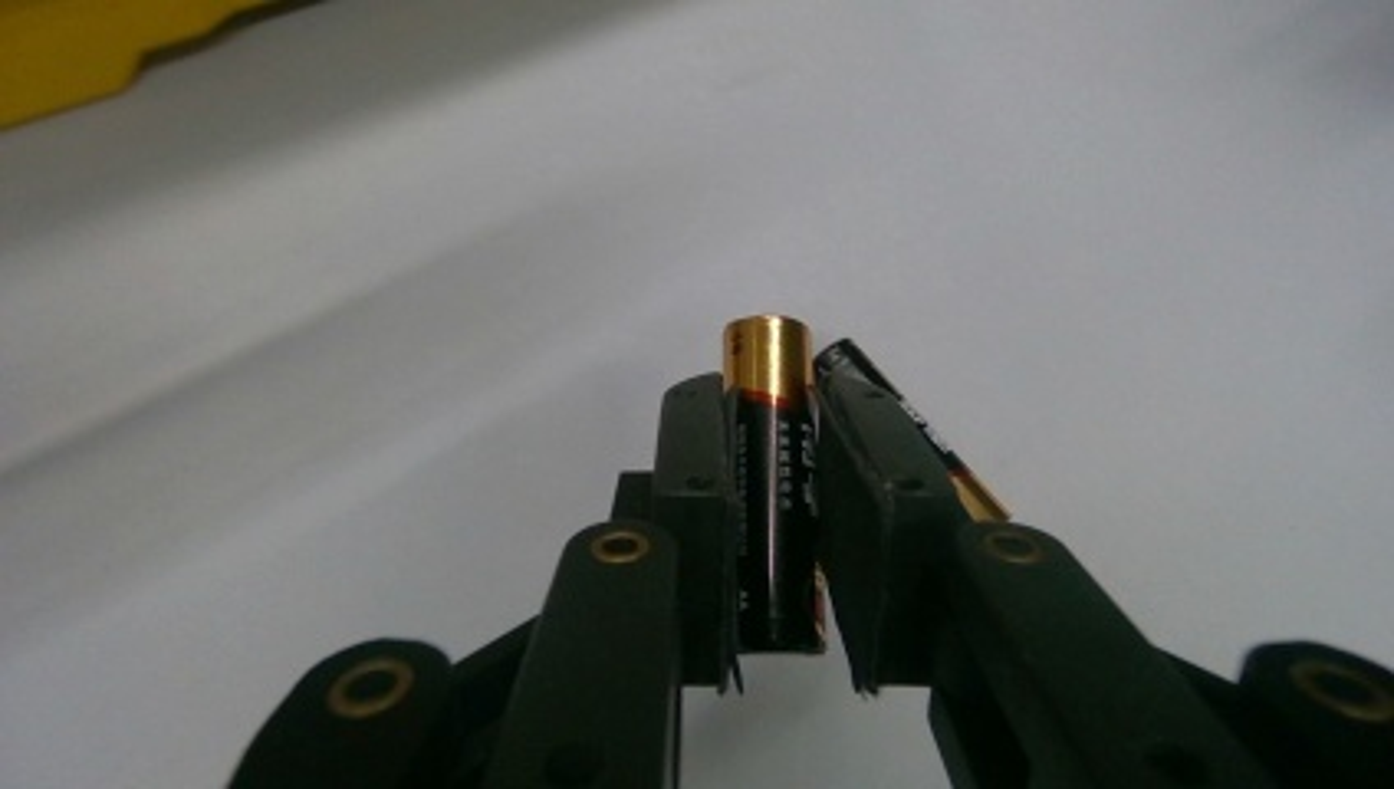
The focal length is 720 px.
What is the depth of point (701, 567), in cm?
7.4
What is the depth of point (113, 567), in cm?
12.9
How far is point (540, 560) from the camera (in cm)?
13.7
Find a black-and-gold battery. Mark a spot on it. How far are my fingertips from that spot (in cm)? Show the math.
Where the fingertips would meet: at (758, 442), depth ≈ 11.4 cm
Black-and-gold battery: at (767, 336), depth ≈ 10.0 cm
Forward = object depth − fingertip depth = 10.0 − 11.4 = -1.4 cm
Right of the fingertips ≈ 0.0 cm
Down from the fingertips ≈ -1.6 cm
Distance = √(forward² + right² + down²) = √((-1.4)² + 0.0² + (-1.6)²) = 2.1 cm
